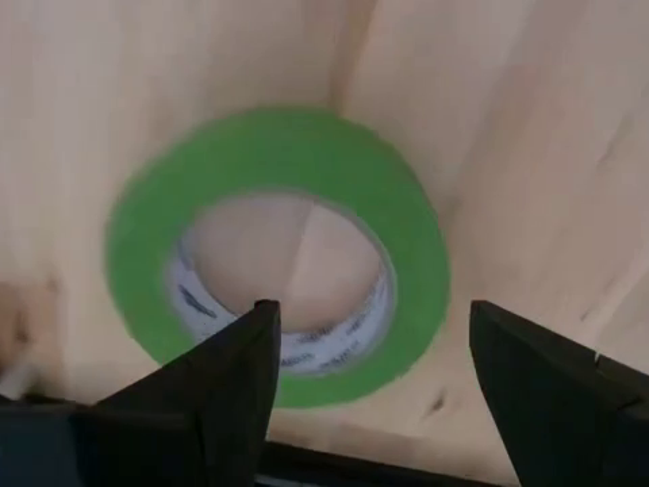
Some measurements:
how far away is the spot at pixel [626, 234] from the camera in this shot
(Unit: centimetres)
16.9 centimeters
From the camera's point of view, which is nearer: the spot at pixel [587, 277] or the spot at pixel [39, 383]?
The spot at pixel [587, 277]
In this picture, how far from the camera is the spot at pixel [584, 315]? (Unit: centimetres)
18.9 centimeters
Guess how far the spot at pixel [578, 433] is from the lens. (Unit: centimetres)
6.5 centimeters
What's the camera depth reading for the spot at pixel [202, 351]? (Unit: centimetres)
7.7 centimeters
